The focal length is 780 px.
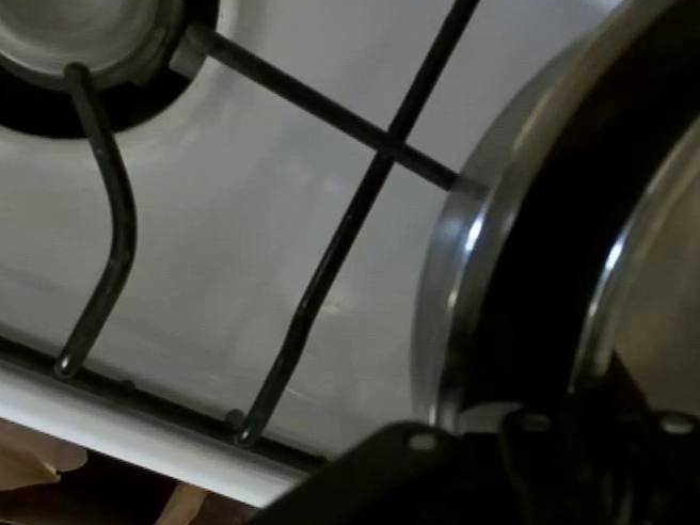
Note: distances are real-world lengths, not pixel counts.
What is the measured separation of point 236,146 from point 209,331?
2.64 inches

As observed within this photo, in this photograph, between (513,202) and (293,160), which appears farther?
(293,160)

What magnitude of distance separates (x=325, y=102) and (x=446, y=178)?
45mm

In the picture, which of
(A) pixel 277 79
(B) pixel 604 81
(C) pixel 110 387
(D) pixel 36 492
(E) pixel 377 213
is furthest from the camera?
(D) pixel 36 492

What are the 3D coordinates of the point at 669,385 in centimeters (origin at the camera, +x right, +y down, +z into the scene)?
(8.6, 3.3, 20.3)

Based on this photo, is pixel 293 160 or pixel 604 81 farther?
pixel 293 160

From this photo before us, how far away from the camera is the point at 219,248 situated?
287 millimetres

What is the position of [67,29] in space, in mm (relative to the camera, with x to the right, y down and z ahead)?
(-86, -71, 254)

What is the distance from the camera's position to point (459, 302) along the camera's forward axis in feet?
0.464

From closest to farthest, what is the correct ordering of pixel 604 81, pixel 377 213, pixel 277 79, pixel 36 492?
pixel 604 81 → pixel 277 79 → pixel 377 213 → pixel 36 492

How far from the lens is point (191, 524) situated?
0.486m

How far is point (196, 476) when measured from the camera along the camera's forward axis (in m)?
0.277

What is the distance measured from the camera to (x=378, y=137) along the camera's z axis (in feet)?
0.804

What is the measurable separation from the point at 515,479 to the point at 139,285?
20.3 cm

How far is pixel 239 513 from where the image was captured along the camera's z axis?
50.5 centimetres

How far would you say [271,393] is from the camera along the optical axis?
24.8 cm

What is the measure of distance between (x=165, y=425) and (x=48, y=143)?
3.99 inches

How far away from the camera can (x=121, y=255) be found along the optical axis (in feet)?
0.758

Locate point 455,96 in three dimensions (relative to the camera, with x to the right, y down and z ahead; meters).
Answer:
(0.040, -0.063, 0.300)

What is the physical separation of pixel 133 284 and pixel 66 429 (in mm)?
53

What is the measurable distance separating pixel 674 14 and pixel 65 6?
0.191 meters

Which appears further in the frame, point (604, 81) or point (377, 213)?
point (377, 213)

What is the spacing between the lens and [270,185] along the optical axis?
0.288m
